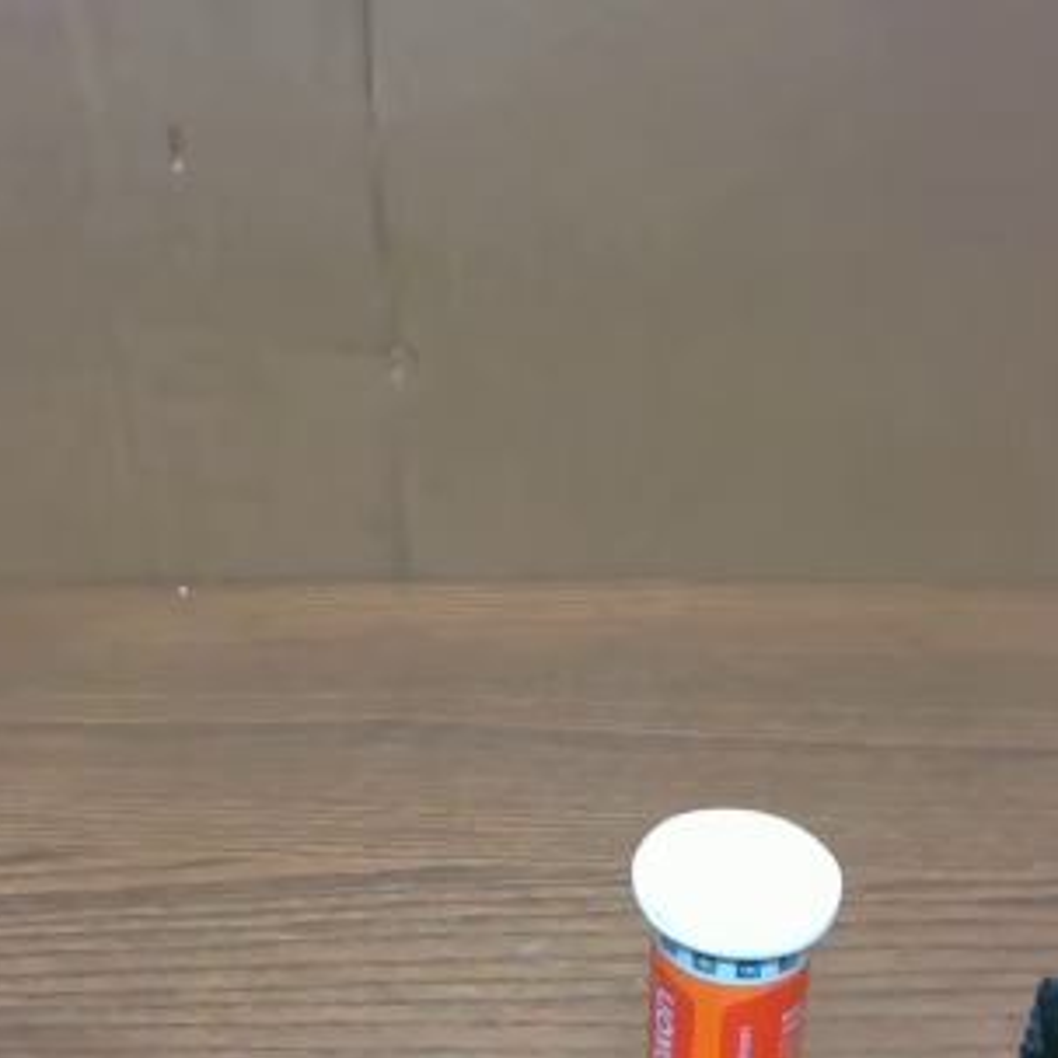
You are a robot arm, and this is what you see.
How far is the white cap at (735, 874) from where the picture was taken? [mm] 195
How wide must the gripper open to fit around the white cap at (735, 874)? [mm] 35
